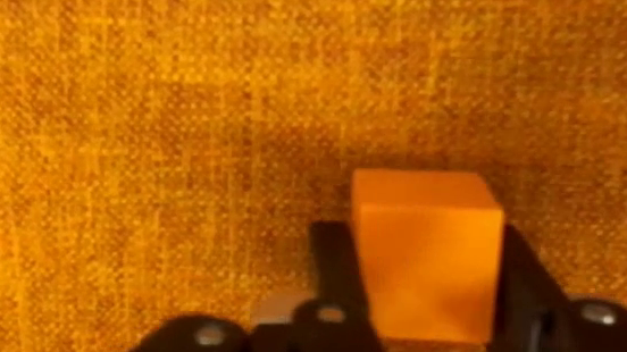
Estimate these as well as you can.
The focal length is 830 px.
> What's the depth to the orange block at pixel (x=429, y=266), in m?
0.147 m.
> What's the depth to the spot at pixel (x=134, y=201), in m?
0.175 m.
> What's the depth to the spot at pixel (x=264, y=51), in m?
0.164 m.
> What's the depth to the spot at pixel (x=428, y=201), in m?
0.147 m.
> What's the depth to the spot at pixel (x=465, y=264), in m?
0.147 m.
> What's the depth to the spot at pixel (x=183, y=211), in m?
0.174 m.
